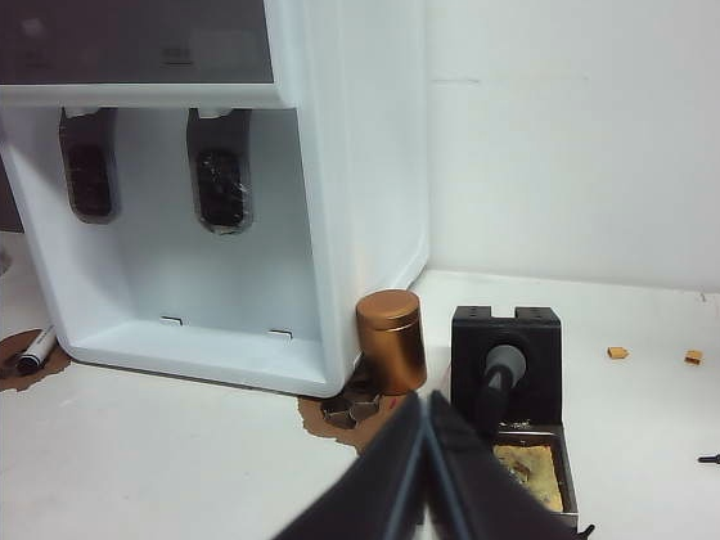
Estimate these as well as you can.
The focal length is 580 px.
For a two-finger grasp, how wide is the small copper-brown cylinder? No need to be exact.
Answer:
4 centimeters.
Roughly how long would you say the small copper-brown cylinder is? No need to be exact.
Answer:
8 centimeters.
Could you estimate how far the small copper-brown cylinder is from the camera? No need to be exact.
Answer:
41 centimeters.
